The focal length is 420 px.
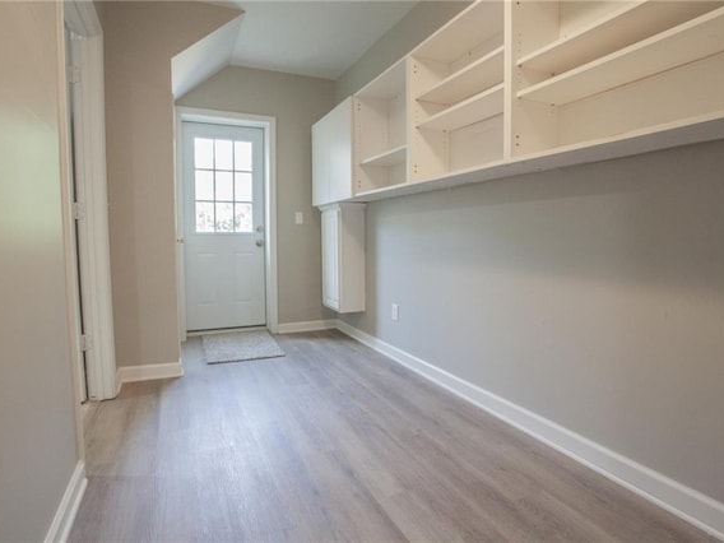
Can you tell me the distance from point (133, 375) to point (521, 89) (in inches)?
110

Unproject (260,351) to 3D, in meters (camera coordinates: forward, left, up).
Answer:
(3.47, 0.85, -0.66)

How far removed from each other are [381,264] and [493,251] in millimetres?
1276

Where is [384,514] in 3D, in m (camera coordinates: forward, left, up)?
(1.45, -0.08, -0.84)

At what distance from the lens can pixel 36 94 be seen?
1.22 metres

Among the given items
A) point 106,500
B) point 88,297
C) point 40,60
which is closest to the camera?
point 40,60

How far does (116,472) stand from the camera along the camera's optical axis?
5.50 feet

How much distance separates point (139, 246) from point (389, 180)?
183 centimetres

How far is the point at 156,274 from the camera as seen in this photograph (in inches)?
109

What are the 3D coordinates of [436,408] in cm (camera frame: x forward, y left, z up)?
(233, -41, -76)

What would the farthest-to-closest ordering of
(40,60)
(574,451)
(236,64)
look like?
(236,64) → (574,451) → (40,60)

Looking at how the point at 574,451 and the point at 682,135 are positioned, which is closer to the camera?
the point at 682,135

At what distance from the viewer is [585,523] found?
141 centimetres

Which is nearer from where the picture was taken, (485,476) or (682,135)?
(682,135)

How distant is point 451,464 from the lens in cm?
176

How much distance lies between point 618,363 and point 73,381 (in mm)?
2044

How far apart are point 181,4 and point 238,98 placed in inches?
45.6

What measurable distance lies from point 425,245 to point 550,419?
51.2 inches

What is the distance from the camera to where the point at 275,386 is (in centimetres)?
267

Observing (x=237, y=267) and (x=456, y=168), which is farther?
(x=237, y=267)

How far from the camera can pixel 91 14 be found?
221cm

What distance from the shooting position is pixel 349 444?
193 centimetres

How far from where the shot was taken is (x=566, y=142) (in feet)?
5.85
